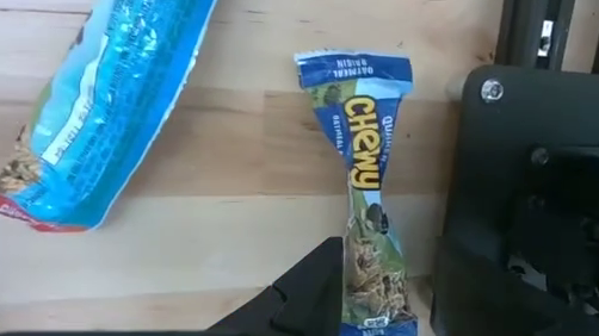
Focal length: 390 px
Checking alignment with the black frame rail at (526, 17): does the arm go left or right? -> right
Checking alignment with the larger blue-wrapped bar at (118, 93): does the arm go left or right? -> left
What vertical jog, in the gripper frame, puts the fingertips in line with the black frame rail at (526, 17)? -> 65 millimeters up
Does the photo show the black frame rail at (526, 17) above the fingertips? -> yes
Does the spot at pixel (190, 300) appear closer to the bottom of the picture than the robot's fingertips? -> yes
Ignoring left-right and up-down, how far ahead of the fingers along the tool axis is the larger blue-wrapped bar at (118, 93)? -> 30 millimeters
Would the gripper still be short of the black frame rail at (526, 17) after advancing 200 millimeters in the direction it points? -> no
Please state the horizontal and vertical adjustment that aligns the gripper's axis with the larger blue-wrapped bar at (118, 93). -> 86 millimeters to the left, 40 millimeters up
